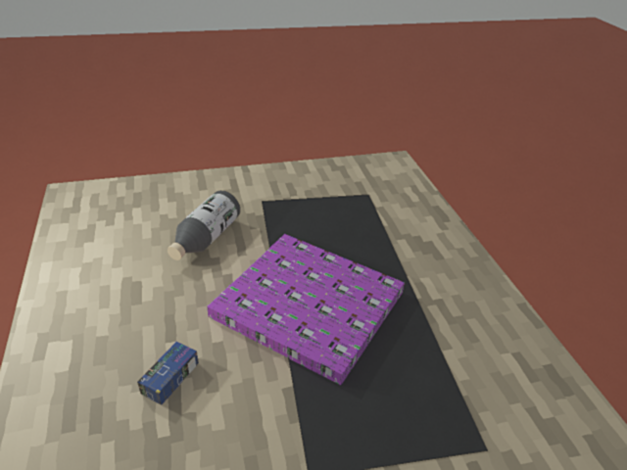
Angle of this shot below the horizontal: 38°
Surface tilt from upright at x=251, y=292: 90°
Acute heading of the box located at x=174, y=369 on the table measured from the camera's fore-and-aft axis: 26°
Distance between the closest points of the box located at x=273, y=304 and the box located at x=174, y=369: 8.1 cm
